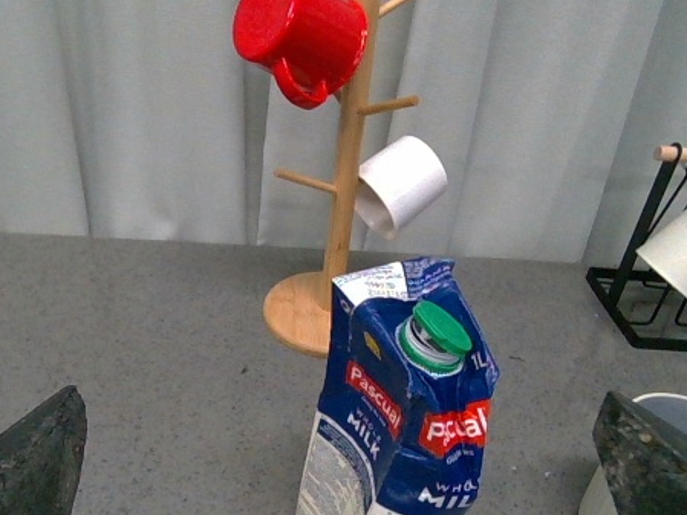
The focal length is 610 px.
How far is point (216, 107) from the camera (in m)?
0.619
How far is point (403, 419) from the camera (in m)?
0.271
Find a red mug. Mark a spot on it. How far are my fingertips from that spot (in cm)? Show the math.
Where the fingertips would meet: pixel (340, 409), depth ≈ 10.2 cm
Red mug: pixel (305, 32), depth ≈ 39.6 cm
Forward = object depth − fingertip depth = 39.6 − 10.2 = 29.4 cm
Right of the fingertips ≈ 0.7 cm
Down from the fingertips ≈ -19.1 cm
Straight-line distance = √(forward² + right² + down²) = √(29.4² + 0.7² + (-19.1)²) = 35.1 cm
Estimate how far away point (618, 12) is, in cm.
56.6
